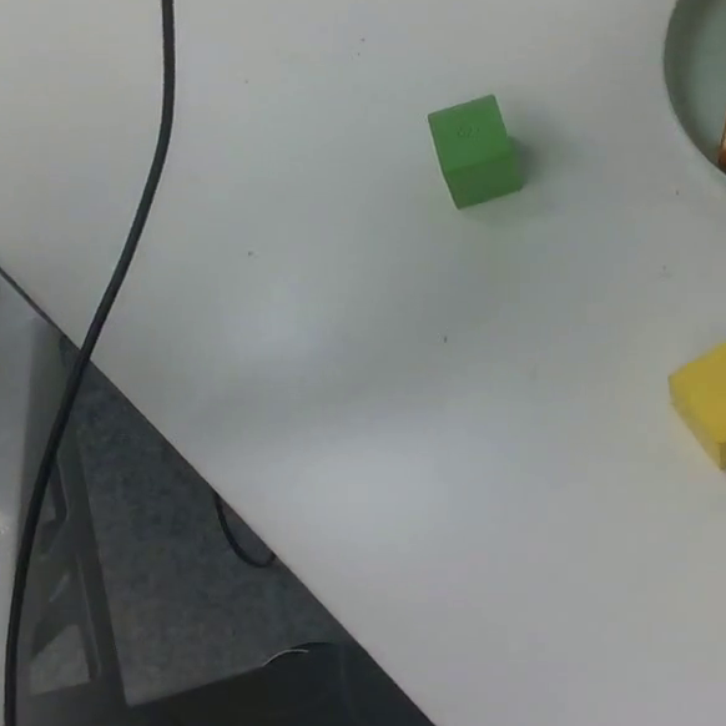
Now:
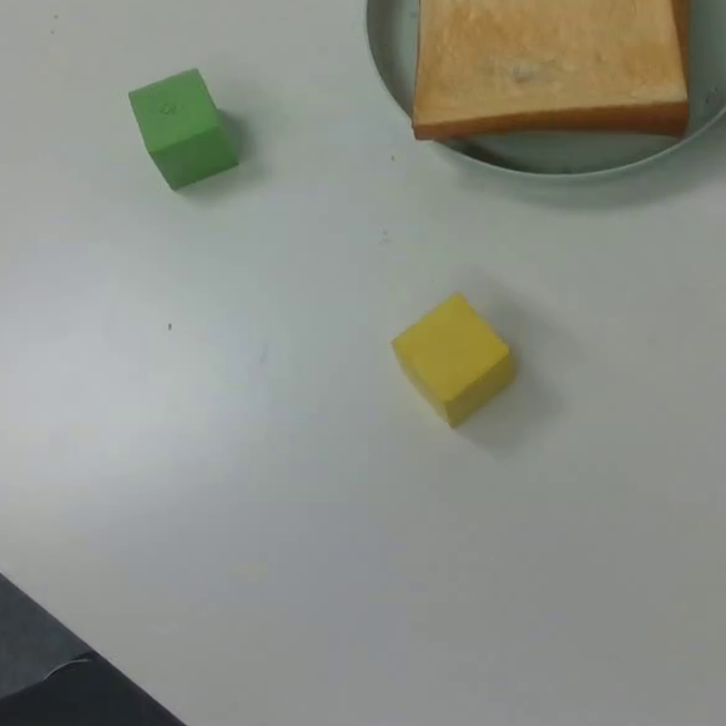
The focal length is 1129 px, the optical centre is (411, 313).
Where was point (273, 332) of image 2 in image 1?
[546, 354]
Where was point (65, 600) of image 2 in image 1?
[331, 587]
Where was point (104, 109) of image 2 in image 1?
[402, 128]
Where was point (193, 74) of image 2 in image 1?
[490, 100]
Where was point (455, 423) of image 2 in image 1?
[725, 465]
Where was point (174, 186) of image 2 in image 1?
[459, 204]
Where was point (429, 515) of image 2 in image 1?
[692, 553]
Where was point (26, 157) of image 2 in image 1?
[326, 169]
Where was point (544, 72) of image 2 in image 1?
out of view
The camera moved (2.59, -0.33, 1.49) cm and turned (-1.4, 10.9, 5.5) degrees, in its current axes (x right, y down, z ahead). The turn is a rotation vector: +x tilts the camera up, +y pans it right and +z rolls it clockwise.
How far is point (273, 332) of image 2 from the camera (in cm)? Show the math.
In image 1: (546, 354)
Lens distortion: small
Without the rotation = (546, 354) rotated by (1.4, -10.9, -5.5) degrees = (333, 323)
Shift in x = 333 - 273 = 60 px
Pixels from centre = 333 - 411 = -78 px
Depth = (focal length * move right - pixels from centre * move ahead) / shift = (1129 * 2.59 - (-78) * 1.49) / 60 = (2924.11 - (-116.22)) / 60 = 3040.33 / 60 = 50.7 cm
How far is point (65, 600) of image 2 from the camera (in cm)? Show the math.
In image 1: (331, 587)
Lens distortion: small
Without the rotation = (331, 587) rotated by (1.4, -10.9, -5.5) degrees = (137, 583)
Shift in x = 137 - 65 = 72 px
Pixels from centre = 137 - 411 = -274 px
Depth = (focal length * move right - pixels from centre * move ahead) / shift = (1129 * 2.59 - (-274) * 1.49) / 72 = (2924.11 - (-408.26)) / 72 = 3332.37 / 72 = 46.3 cm
